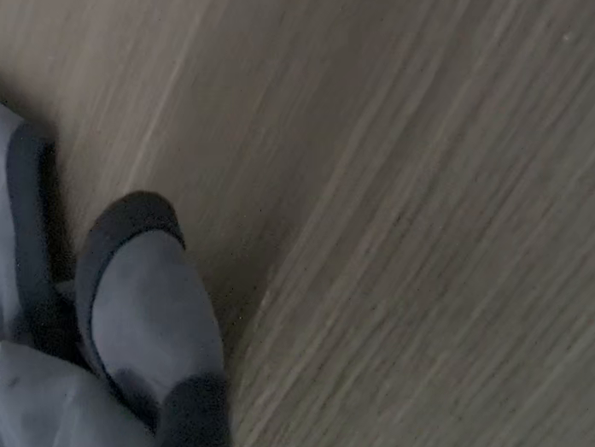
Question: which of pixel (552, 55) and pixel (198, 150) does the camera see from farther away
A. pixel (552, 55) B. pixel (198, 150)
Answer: B. pixel (198, 150)

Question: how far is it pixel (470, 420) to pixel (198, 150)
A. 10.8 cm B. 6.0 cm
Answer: A. 10.8 cm

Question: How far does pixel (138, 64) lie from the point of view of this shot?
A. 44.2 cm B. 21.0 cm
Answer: B. 21.0 cm

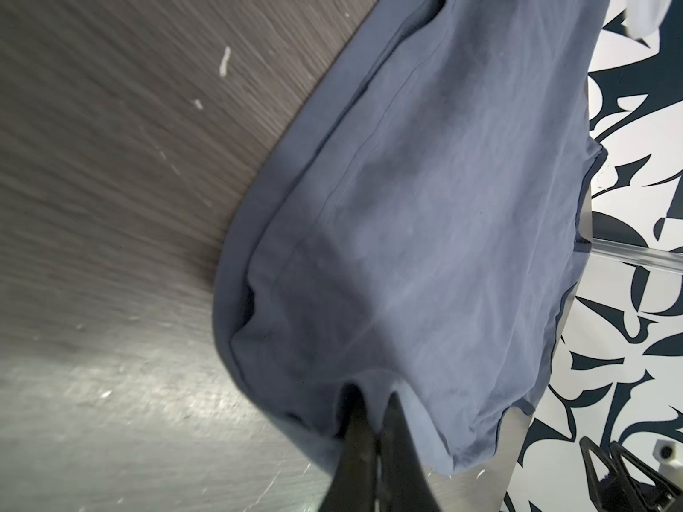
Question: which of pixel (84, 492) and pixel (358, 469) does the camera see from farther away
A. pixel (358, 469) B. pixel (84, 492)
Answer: B. pixel (84, 492)

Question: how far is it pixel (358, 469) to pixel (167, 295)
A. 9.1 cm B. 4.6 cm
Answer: A. 9.1 cm

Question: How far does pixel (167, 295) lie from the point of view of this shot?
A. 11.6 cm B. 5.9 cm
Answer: A. 11.6 cm

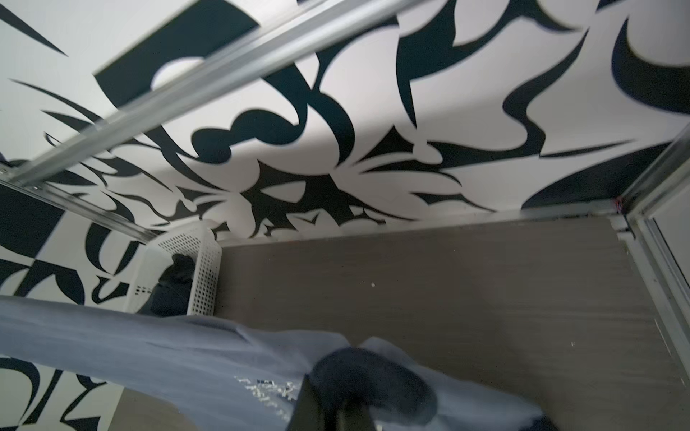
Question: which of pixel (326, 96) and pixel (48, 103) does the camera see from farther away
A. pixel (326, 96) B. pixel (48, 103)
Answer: B. pixel (48, 103)

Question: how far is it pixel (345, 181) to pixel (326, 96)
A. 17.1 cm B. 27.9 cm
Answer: A. 17.1 cm

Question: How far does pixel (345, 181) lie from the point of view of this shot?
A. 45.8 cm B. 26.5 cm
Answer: A. 45.8 cm

